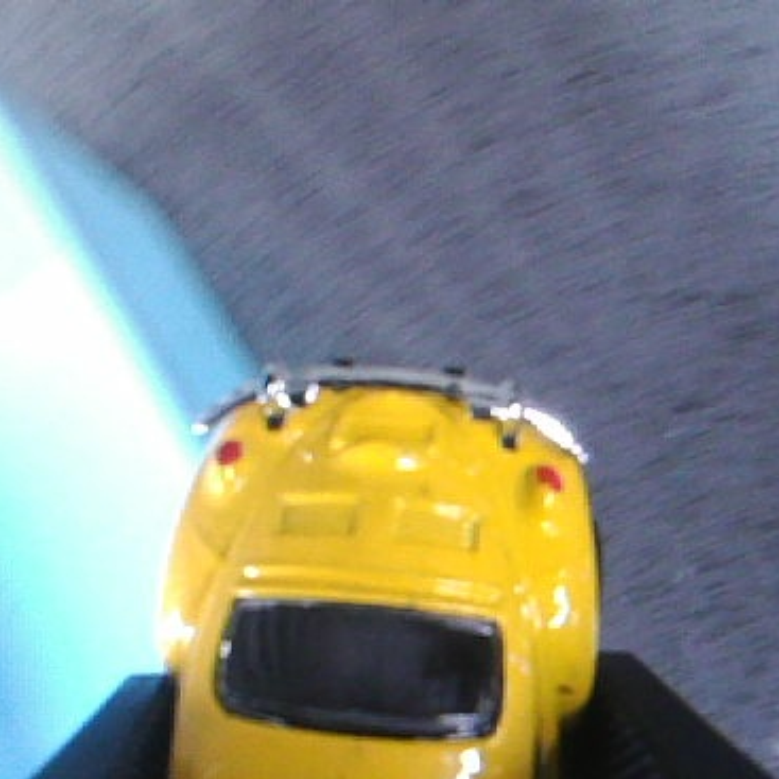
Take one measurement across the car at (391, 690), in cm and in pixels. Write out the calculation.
Physical span: about 4.2 cm
Opposite edges: (179, 690), (589, 690)
Span in pixels = 589 - 179 = 410 px
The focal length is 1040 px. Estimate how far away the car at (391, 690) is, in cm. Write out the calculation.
Depth = focal length * physical span / span in pixels = 1040 * 4.2 / 410 = 10.7 cm
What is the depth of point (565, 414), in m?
0.301
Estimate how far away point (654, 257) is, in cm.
29.7
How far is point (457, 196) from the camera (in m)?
0.316
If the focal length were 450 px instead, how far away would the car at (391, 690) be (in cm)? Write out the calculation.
Depth = focal length * physical span / span in pixels = 450 * 4.2 / 410 = 4.6 cm
